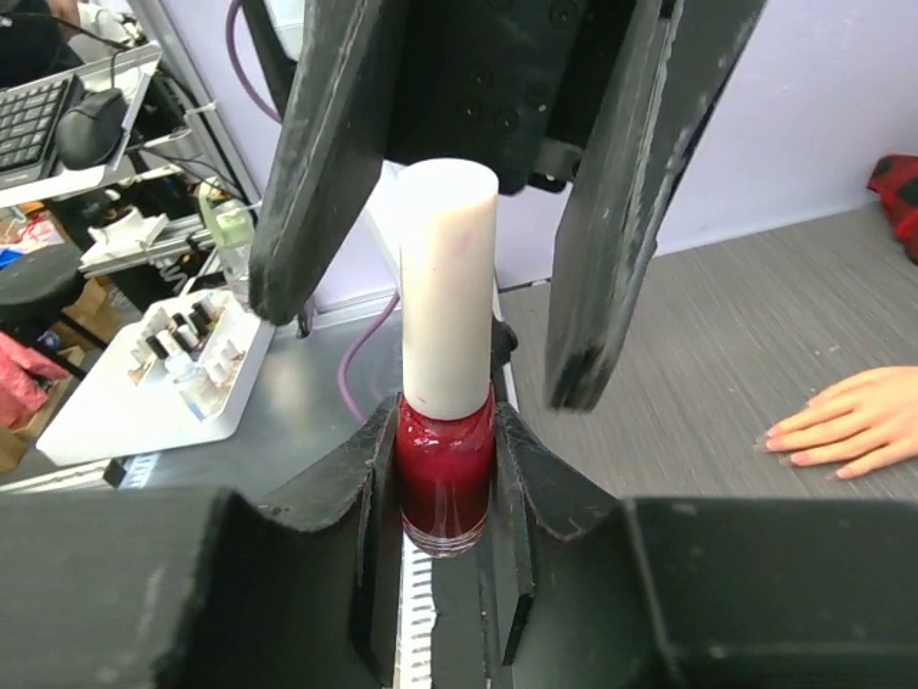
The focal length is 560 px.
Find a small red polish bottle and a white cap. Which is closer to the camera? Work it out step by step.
Small red polish bottle: pixel (445, 488), depth ~ 10.8 cm
White cap: pixel (448, 287), depth ~ 8.8 cm
Comparison: 8.8 < 10.8
Closer to the camera: white cap
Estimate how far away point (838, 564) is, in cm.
3.2
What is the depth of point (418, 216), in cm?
8.1
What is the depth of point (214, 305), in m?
0.918
